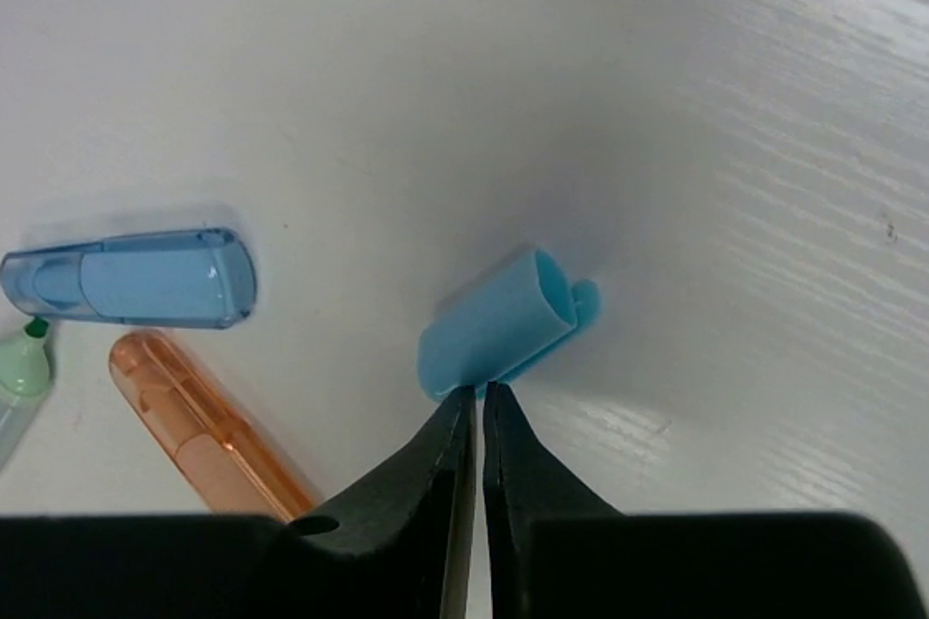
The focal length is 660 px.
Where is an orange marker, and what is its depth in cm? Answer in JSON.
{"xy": [238, 475], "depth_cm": 19.3}
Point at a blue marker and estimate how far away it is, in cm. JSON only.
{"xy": [181, 279], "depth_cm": 17.3}
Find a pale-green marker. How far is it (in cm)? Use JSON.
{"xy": [9, 370], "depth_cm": 20.7}
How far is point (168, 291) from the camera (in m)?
0.175
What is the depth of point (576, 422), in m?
0.169
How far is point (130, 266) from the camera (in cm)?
17.7
